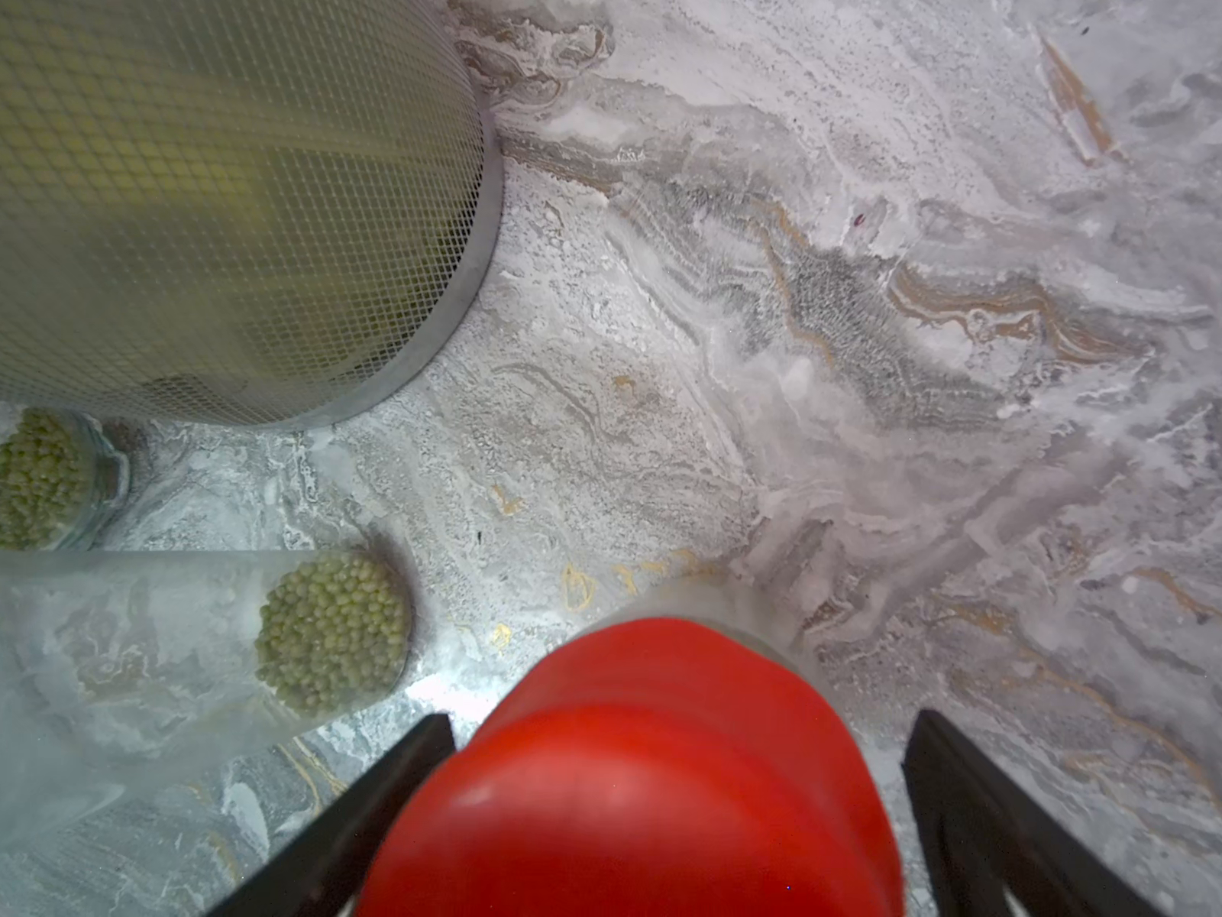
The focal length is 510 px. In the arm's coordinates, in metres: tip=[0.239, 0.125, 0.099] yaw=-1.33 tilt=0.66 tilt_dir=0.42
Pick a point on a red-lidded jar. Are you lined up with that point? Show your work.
Red-lidded jar: pixel (652, 754)
Where the gripper would land if lowered straight down: (710, 653)
Offset right in the picture ≈ 0.003 m
Offset up in the picture ≈ 0.013 m (as if seen from straight overhead; perspective puts the point's pixel below the landing spot)
Picture right, in the arm's axes = (cos(yaw), sin(yaw)) = (cos(-1.33), sin(-1.33)) = (0.238, -0.971)
Picture up, in the arm's axes = (-sin(yaw), cos(yaw)) = (0.971, 0.238)
Move = offset right × picture right + offset up × picture up = 0.003 × (0.238, -0.971) + 0.013 × (0.971, 0.238) = (0.013, 0.000) m
Goal = tip + move = (0.239, 0.125) + (0.013, 0.000) = (0.252, 0.125) m
Length of the move = √(0.013² + 0.000²) = 0.013 m
Lined up (within 0.02 m)? 0.013 < 0.02, so yes
